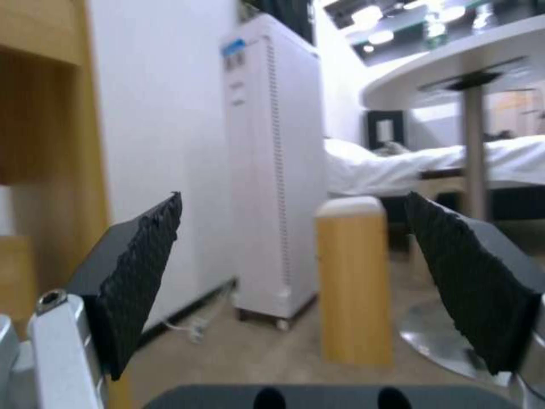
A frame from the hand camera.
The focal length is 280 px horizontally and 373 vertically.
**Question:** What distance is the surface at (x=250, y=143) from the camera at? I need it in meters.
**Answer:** 1.171

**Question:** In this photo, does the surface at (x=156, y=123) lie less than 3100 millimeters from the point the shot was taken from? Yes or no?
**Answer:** yes

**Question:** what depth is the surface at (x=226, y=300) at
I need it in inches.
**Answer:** 60.9

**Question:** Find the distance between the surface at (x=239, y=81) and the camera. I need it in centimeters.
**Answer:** 115.7

